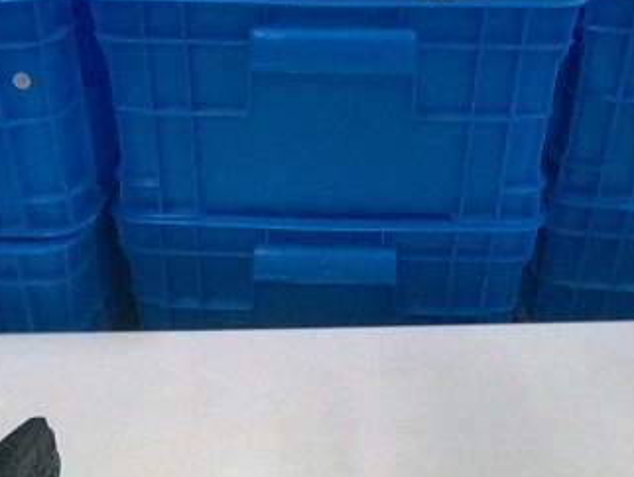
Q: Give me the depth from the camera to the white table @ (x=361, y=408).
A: 47cm
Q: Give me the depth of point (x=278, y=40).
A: 48cm
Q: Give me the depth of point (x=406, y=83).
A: 51cm
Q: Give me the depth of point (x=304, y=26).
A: 49cm
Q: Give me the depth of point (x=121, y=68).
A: 51cm
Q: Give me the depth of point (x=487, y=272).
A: 58cm
